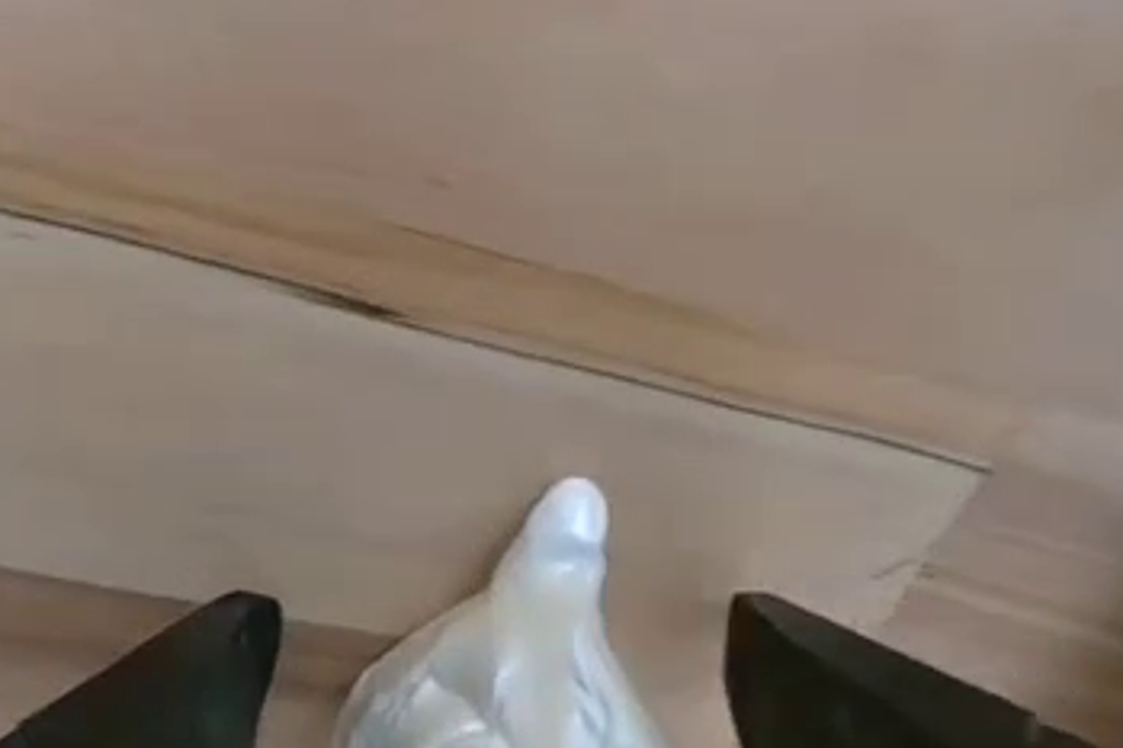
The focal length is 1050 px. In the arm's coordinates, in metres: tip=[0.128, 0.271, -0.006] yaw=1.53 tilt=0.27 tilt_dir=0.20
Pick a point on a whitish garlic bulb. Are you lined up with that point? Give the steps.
Whitish garlic bulb: pixel (514, 733)
Spot straight below the gripper: (521, 640)
Error right in the image ≈ -0.004 m
Error up in the image ≈ 0.011 m (measured parallel to the ground, though from here the point appears below the landing spot)
Image right, in the arm's axes = (cos(yaw), sin(yaw)) = (cos(1.53), sin(1.53)) = (0.041, 0.999)
Image up, in the arm's axes = (-sin(yaw), cos(yaw)) = (-0.999, 0.041)
Move = error right × image right + error up × image up = -0.004 × (0.041, 0.999) + 0.011 × (-0.999, 0.041) = (-0.011, -0.004) m
Target = tip + move = (0.128, 0.271) + (-0.011, -0.004) = (0.117, 0.267) m
Length of the move = √((-0.011)² + (-0.004)²) = 0.012 m
Lined up (within 0.02 m)? 0.012 < 0.02, so yes
